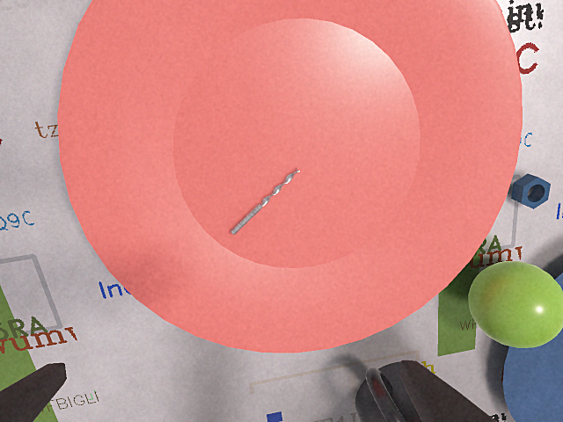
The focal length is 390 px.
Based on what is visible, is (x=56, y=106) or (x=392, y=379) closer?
(x=56, y=106)

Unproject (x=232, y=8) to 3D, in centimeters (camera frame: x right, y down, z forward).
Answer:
(-2.5, -10.5, 20.2)

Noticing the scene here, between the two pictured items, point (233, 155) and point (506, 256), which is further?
point (506, 256)

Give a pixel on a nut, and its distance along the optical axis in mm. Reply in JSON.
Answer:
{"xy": [537, 192], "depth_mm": 265}

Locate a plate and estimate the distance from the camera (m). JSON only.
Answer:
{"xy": [268, 106], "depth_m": 0.224}

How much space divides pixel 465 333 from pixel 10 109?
338 mm

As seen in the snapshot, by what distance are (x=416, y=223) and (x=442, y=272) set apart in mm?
38

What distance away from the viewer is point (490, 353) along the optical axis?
1.024 feet

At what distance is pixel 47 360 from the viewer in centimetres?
26.3

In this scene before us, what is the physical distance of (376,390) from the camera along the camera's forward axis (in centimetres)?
24.3

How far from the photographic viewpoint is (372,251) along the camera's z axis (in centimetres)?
26.1

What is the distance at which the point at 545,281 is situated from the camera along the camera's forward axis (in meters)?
0.242

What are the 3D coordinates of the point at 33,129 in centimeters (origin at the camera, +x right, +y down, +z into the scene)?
(-13.7, -4.5, 21.6)

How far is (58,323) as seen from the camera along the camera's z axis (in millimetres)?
256

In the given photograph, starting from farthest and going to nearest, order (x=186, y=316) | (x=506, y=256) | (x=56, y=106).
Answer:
(x=506, y=256)
(x=186, y=316)
(x=56, y=106)

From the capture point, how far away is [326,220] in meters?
0.252

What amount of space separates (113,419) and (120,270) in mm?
135

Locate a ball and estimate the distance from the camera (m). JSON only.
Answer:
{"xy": [516, 304], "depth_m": 0.238}

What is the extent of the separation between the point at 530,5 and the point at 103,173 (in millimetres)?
263

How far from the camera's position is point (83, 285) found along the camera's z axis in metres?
0.249
